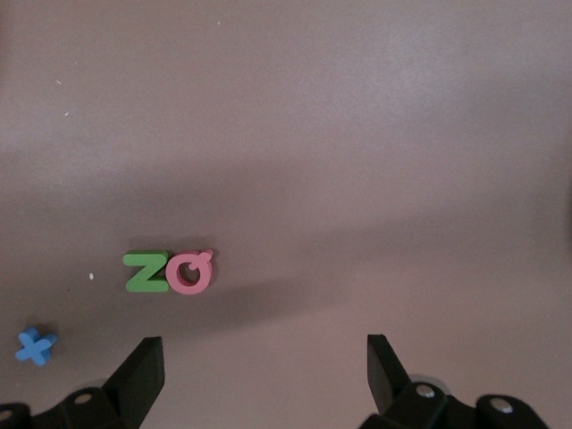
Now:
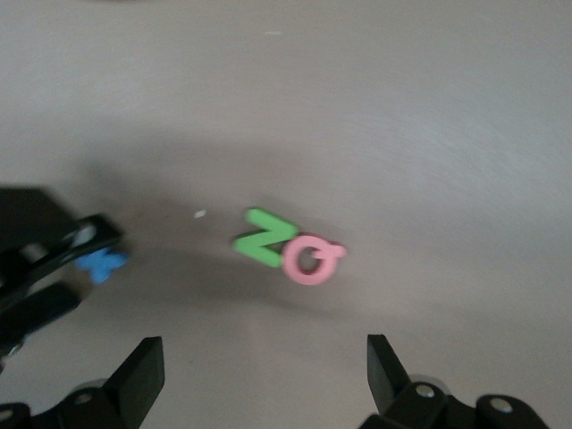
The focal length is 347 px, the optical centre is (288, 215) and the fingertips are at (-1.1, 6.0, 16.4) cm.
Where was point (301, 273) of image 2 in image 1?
[188, 286]
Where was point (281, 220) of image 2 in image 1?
[150, 253]
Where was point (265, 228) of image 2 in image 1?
[142, 264]
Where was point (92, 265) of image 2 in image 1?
[29, 354]
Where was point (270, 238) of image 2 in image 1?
[150, 270]
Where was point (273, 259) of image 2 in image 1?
[162, 285]
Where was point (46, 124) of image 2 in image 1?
out of view
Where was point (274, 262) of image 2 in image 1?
[164, 287]
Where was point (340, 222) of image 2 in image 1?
[198, 233]
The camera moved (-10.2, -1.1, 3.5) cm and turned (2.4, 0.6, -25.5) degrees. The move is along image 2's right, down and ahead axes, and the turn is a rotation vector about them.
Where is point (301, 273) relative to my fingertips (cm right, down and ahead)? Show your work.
In image 1: (188, 286)
Lens distortion: small
Without the rotation = (188, 286) rotated by (-2.4, -0.6, 25.5) degrees = (159, 250)
Shift in x = 159 − 301 = -142 px
Pixels from centre = 159 − 288 = -129 px
Depth = (focal length × move right − pixels from centre × move ahead) / shift = (347 × (-10.2) − (-129) × 3.5) / (-142) = (-3539.4 − (-451.5)) / (-142) = -3087.9 / (-142) = 21.7 cm
Right of the camera = (x − centre x) × depth / focal length = (301 − 288) × 21.7 / 347 = 0.8 cm
Down from the camera = (y − centre y) × depth / focal length = (273 − 215) × 21.7 / 347 = 3.6 cm
From the fingertips = (right, down, depth) − fingertips = (0.8, 3.6, 21.7) − (-1.1, 6.0, 16.4) = (1.9, -2.4, 5.3) cm
Between the fingers? no
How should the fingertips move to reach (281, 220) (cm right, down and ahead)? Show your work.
In image 1: (150, 253)
Lens distortion: small
Without the rotation = (150, 253) rotated by (-2.4, -0.6, 25.5) degrees = (140, 203)
Shift in x = 140 − 281 = -141 px
Pixels from centre = 140 − 288 = -148 px
Depth = (focal length × move right − pixels from centre × move ahead) / shift = (347 × (-10.2) − (-148) × 3.5) / (-141) = (-3539.4 − (-518)) / (-141) = -3021.4 / (-141) = 21.4 cm
Right of the camera = (x − centre x) × depth / focal length = (281 − 288) × 21.4 / 347 = -0.4 cm
Down from the camera = (y − centre y) × depth / focal length = (220 − 215) × 21.4 / 347 = 0.3 cm
From the fingertips = (right, down, depth) − fingertips = (-0.4, 0.3, 21.4) − (-1.1, 6.0, 16.4) = (0.7, -5.7, 5.0) cm
Between the fingers? no
